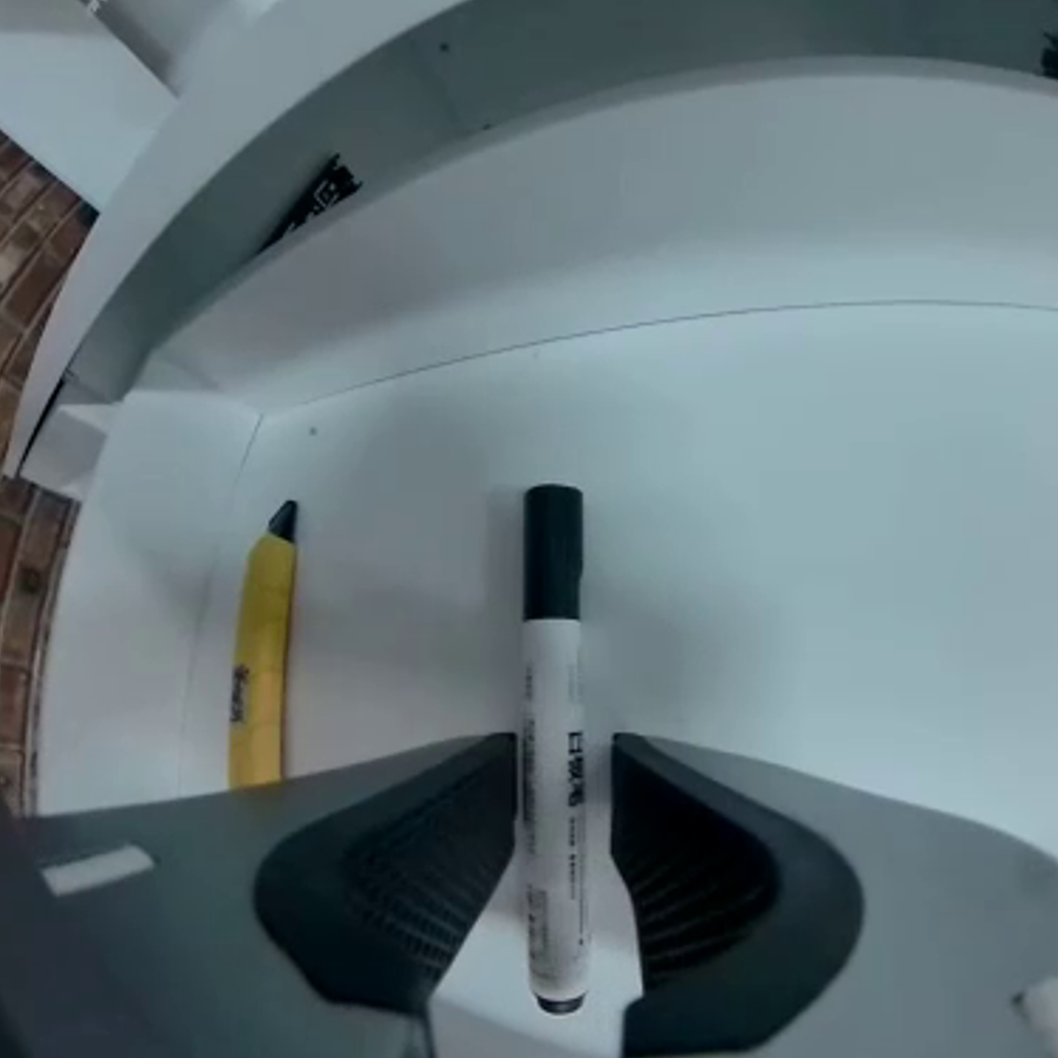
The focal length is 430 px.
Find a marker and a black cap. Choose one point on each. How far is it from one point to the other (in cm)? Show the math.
Marker: at (555, 821), depth ≈ 10.7 cm
Black cap: at (555, 510), depth ≈ 12.1 cm
Difference in the image plane ≈ 8.8 cm
Depth difference = 12.1 - 10.7 = 1.4 cm
Straight-line distance = sqrt(difference in the image plane^2 + depth difference^2) = sqrt(8.8^2 + 1.4^2) = 8.9 cm
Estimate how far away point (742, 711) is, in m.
0.099
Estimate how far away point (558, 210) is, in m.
0.108
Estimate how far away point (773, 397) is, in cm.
12.0
